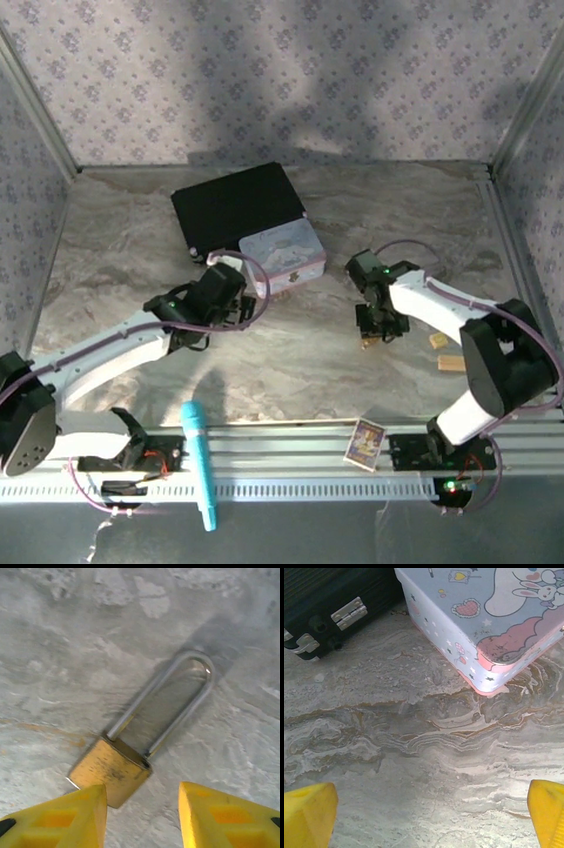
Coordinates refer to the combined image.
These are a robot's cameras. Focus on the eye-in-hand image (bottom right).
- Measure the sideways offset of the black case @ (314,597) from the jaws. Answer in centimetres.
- 9.1 cm to the left, more or less.
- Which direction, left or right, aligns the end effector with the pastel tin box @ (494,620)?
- Right, I think.
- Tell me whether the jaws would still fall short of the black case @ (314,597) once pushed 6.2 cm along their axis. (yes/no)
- yes
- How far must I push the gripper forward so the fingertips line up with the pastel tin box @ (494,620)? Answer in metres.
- Around 0.097 m forward.
